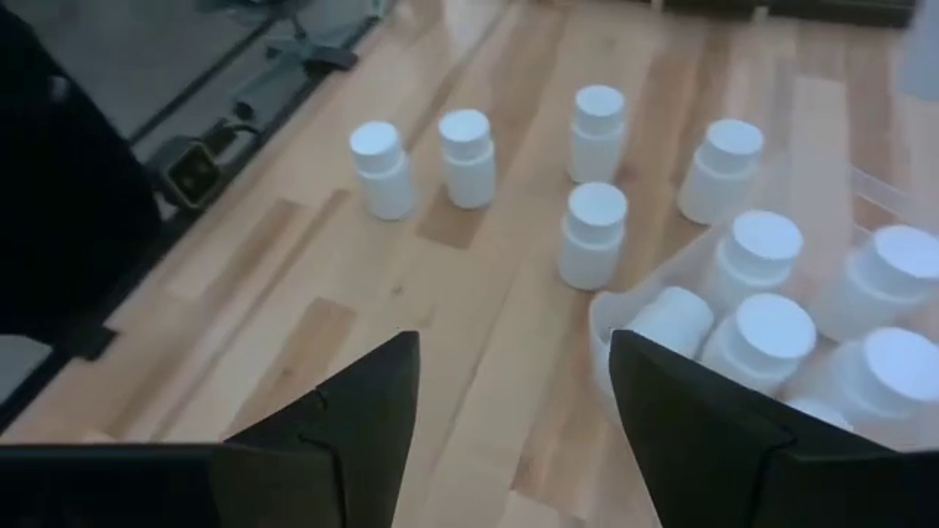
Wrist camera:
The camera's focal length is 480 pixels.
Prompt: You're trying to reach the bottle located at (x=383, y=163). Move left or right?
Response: left

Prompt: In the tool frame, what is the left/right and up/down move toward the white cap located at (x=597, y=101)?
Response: Move the gripper 8.0 cm to the right and 4.7 cm up.

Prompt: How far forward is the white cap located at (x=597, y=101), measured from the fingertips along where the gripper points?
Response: Roughly 26.9 cm.

